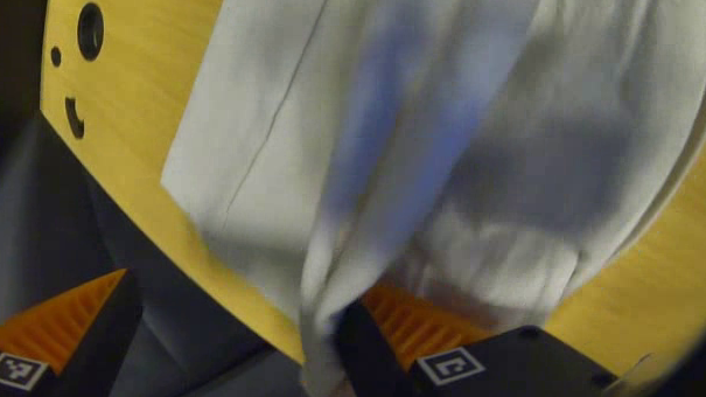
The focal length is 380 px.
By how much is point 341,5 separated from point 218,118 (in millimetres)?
99

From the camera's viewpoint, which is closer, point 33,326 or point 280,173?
point 33,326

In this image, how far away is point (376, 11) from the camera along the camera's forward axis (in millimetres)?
125

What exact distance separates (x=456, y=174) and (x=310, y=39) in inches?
3.55

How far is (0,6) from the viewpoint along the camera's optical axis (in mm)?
197

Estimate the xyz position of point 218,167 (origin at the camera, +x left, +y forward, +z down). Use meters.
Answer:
(0.076, 0.201, -0.019)

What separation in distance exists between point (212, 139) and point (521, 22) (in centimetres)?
16.9

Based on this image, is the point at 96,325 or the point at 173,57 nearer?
the point at 96,325

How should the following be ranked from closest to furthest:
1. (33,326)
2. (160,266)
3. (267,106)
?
(33,326)
(267,106)
(160,266)

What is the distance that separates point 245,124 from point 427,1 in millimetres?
114

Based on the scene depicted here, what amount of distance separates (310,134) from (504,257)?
0.105 m

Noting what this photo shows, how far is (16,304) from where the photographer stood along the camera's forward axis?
0.327 metres

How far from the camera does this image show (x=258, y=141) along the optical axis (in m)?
0.183

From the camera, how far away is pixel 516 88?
0.119 m

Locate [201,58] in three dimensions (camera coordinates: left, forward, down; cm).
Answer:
(8.4, 18.5, -9.0)

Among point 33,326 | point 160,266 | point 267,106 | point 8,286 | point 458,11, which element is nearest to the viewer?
point 33,326

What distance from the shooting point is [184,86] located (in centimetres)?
20.0

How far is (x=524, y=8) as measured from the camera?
0.104 m

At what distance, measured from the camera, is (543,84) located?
114 mm

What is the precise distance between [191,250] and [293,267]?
9.2 cm

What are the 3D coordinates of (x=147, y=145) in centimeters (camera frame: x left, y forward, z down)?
(14.7, 23.7, -4.0)

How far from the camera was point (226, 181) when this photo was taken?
201 millimetres

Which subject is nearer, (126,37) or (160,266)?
(126,37)
